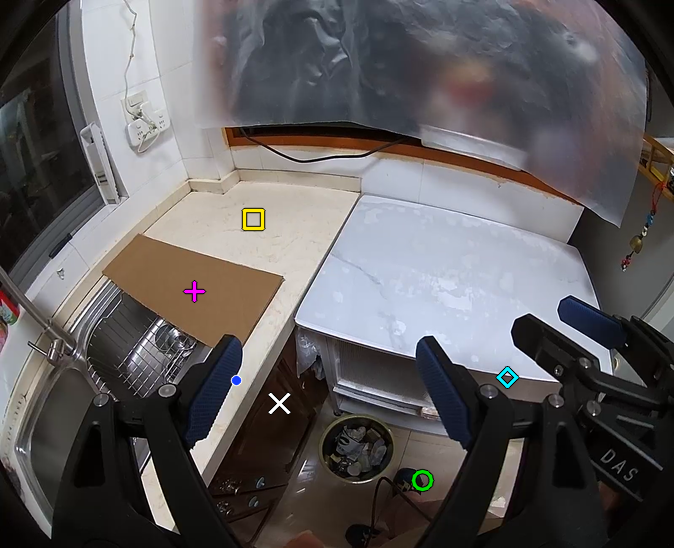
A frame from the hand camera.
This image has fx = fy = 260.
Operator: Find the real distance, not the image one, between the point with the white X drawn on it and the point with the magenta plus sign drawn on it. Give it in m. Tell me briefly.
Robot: Around 0.283 m, point to point.
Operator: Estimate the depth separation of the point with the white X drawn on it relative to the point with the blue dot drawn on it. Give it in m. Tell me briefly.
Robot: That's about 0.138 m.
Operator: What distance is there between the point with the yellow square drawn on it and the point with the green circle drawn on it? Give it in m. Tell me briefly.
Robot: That's roughly 1.103 m.
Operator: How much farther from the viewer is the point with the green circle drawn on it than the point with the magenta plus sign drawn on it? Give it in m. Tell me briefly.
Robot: I'd say 0.257 m.
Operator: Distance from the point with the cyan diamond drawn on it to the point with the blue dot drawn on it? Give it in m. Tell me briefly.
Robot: Straight line: 0.409 m.
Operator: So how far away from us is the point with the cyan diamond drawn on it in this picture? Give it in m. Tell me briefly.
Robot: About 0.304 m.
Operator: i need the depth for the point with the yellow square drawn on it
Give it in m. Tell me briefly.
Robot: It's about 0.623 m away.
